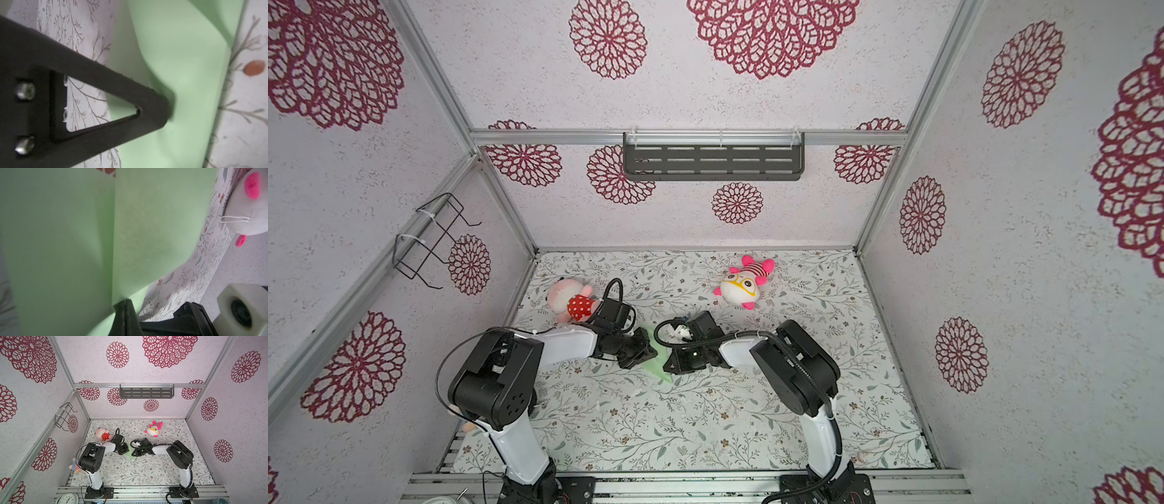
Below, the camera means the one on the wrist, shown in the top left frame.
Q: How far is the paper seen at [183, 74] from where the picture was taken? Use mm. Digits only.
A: 85
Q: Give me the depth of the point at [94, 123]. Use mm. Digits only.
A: 179
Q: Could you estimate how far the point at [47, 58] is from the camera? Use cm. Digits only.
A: 7.5
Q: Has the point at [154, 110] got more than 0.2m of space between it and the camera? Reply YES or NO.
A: NO.
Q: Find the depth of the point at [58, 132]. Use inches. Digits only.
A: 3.9
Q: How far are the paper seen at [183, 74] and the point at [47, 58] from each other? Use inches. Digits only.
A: 2.4
